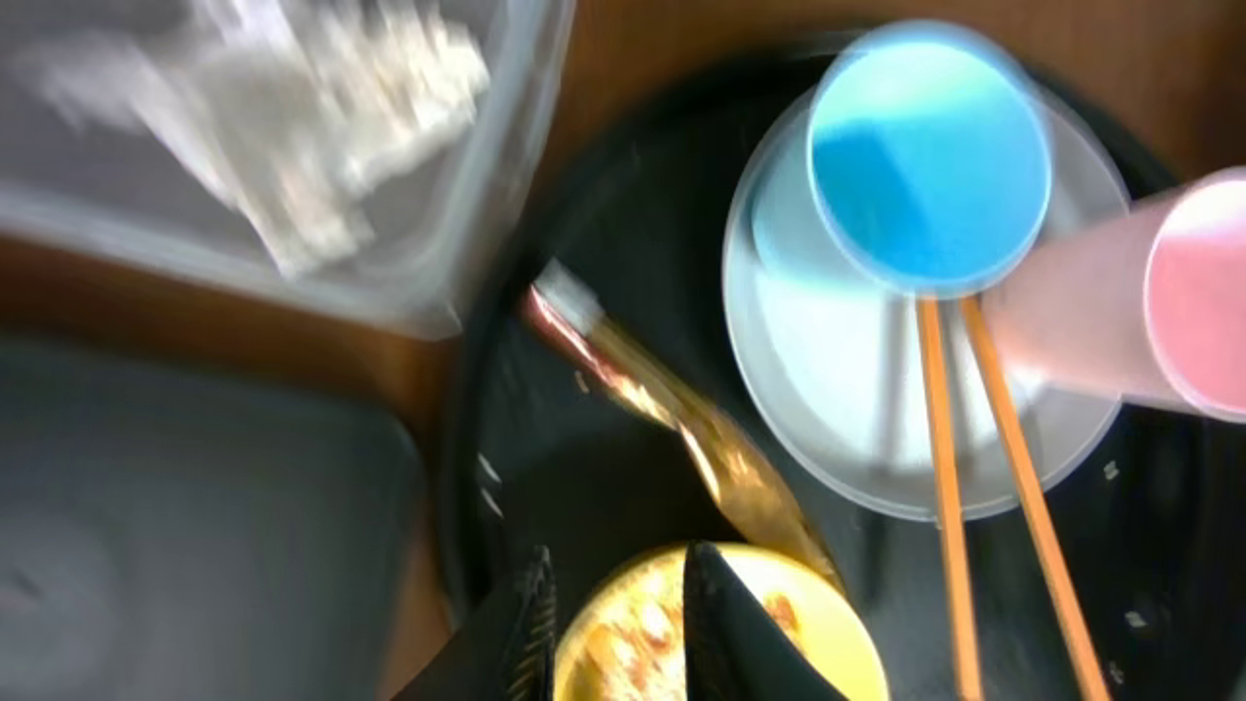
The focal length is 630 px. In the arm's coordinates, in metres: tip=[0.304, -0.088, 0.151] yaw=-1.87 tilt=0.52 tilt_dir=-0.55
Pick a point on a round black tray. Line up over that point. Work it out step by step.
Round black tray: at (569, 478)
Spot straight below the gripper: (564, 455)
Offset right in the image ≈ 0.003 m
Offset up in the image ≈ -0.009 m
Image right, in the arm's axes = (cos(yaw), sin(yaw)) = (cos(-1.87), sin(-1.87)) = (-0.295, -0.956)
Image up, in the arm's axes = (-sin(yaw), cos(yaw)) = (0.956, -0.295)
Move = offset right × image right + offset up × image up = 0.003 × (-0.295, -0.956) + (-0.009) × (0.956, -0.295) = (-0.009, 0.000) m
Goal = tip + move = (0.304, -0.088) + (-0.009, 0.000) = (0.295, -0.088) m
Distance to move = √((-0.009)² + 0.000²) = 0.009 m
Lined up before the move (within 0.02 m)? 0.009 < 0.02, so yes
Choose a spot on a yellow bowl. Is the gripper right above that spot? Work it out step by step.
Yellow bowl: at (832, 641)
Spot straight below the gripper: (564, 455)
Offset right in the image ≈ 0.095 m
Offset up in the image ≈ -0.064 m
Image right, in the arm's axes = (cos(yaw), sin(yaw)) = (cos(-1.87), sin(-1.87)) = (-0.295, -0.956)
Image up, in the arm's axes = (-sin(yaw), cos(yaw)) = (0.956, -0.295)
Move = offset right × image right + offset up × image up = 0.095 × (-0.295, -0.956) + (-0.064) × (0.956, -0.295) = (-0.089, -0.072) m
Goal = tip + move = (0.304, -0.088) + (-0.089, -0.072) = (0.215, -0.160) m
Distance to move = √((-0.089)² + (-0.072)²) = 0.114 m
Lined up (within 0.02 m)? 0.114 ≥ 0.02, so no
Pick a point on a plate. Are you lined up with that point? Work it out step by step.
Plate: at (824, 343)
Spot straight below the gripper: (564, 455)
Offset right in the image ≈ 0.110 m
Offset up in the image ≈ 0.047 m
Image right, in the arm's axes = (cos(yaw), sin(yaw)) = (cos(-1.87), sin(-1.87)) = (-0.295, -0.956)
Image up, in the arm's axes = (-sin(yaw), cos(yaw)) = (0.956, -0.295)
Move = offset right × image right + offset up × image up = 0.110 × (-0.295, -0.956) + 0.047 × (0.956, -0.295) = (0.012, -0.119) m
Goal = tip + move = (0.304, -0.088) + (0.012, -0.119) = (0.316, -0.207) m
Distance to move = √(0.012² + (-0.119)²) = 0.120 m
Lined up (within 0.02 m)? 0.120 ≥ 0.02, so no
